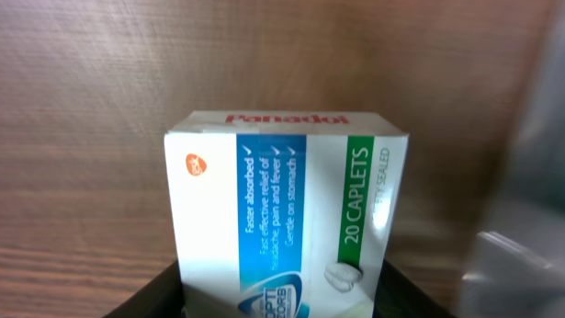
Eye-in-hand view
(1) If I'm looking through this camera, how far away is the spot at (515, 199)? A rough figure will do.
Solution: About 15 centimeters.
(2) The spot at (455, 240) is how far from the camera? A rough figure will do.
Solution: It's about 15 centimeters away.
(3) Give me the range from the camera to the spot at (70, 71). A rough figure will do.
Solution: 12 centimeters from the camera.
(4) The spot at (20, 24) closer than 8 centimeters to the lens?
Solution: Nope
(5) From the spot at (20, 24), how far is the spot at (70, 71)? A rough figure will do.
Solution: Around 2 centimeters, point to point.
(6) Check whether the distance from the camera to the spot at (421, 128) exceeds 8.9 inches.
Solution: Nope
